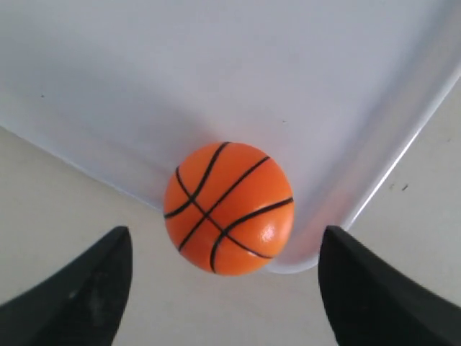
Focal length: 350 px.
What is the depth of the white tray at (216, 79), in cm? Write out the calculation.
Actual size ≈ 20.9 cm
Opposite edges: (19, 136), (415, 136)
Apparent size = 415 − 19 = 396 px
Depth = focal length × actual size ÷ apparent size = 350 × 20.9 ÷ 396 = 18.5 cm
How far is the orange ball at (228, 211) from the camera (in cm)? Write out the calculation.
Actual size ≈ 5.5 cm
Opposite edges: (225, 274), (232, 143)
Apparent size = √((232 − 225)² + (274 − 143)²) = 131 px
Depth = focal length × actual size ÷ apparent size = 350 × 5.5 ÷ 131 = 14.7 cm
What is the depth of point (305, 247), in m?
0.203
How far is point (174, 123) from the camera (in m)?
0.188
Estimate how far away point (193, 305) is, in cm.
21.0
